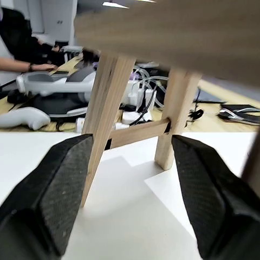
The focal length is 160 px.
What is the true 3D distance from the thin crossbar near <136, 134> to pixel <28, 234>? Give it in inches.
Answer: Approx. 7.1 inches.
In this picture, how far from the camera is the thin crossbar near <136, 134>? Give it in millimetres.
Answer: Approx. 227 millimetres.
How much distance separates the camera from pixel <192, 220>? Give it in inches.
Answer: Approx. 2.9 inches.
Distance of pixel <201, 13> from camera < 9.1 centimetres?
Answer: Yes.
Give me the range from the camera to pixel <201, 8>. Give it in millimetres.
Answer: Approx. 63 millimetres.
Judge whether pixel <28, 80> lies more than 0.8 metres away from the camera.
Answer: No.
